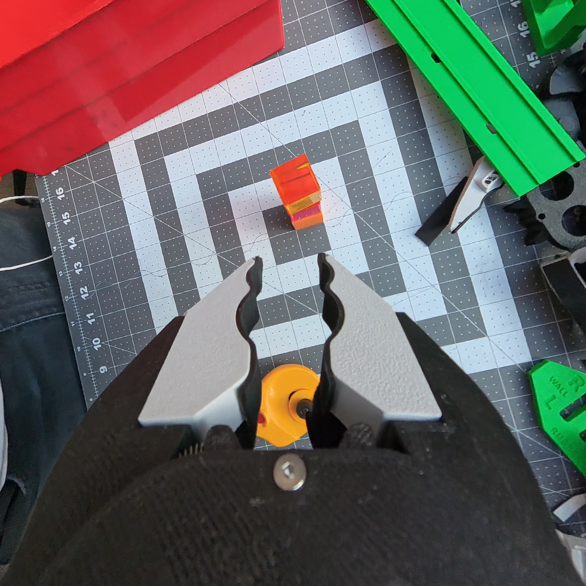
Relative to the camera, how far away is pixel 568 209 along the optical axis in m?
0.21

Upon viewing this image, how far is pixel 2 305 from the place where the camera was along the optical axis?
243mm

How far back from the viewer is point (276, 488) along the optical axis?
0.05 m

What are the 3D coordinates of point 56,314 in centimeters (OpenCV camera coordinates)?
(-23.5, 2.0, 27.4)

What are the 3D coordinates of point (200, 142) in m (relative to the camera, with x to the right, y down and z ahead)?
(-0.085, -0.140, 0.247)

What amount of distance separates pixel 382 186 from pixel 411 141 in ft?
0.14

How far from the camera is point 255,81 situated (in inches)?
9.35

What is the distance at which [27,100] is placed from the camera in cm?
18.4

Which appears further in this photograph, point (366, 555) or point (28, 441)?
point (28, 441)

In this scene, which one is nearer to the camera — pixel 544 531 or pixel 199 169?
pixel 544 531

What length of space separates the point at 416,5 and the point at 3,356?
44.9 centimetres

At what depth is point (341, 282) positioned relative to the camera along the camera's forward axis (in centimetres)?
11.0

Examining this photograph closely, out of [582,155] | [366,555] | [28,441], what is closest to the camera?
[366,555]

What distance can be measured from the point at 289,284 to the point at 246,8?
203 mm

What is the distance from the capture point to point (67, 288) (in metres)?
0.27

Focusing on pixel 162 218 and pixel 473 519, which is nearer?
pixel 473 519

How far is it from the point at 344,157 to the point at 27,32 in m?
0.34

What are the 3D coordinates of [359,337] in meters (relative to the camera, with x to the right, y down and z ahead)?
(0.021, 0.013, 0.085)

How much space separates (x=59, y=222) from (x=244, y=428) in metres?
0.27

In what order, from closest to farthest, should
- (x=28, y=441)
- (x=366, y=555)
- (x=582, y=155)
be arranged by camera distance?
1. (x=366, y=555)
2. (x=582, y=155)
3. (x=28, y=441)

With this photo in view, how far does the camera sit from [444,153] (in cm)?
21.9

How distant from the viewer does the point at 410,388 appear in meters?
0.07

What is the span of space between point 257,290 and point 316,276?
0.12m
